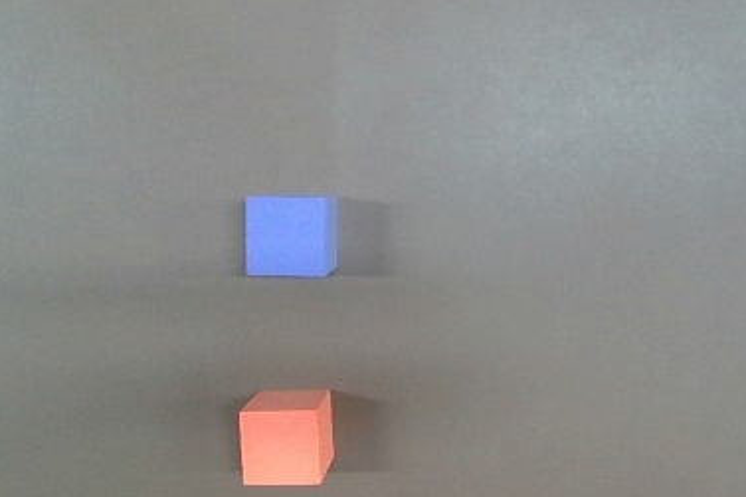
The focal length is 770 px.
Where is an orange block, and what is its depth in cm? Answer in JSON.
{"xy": [285, 426], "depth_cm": 59.7}
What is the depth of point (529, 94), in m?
0.625
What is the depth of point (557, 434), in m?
0.655
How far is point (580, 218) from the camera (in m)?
0.634
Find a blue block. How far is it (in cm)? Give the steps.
Pixel: (289, 230)
Opposite edges: (246, 236), (337, 236)
Span in pixels = 337 - 246 = 91 px
Actual span ≈ 6.9 cm
Depth = focal length * actual span / span in pixels = 770 * 6.9 / 91 = 58.4 cm
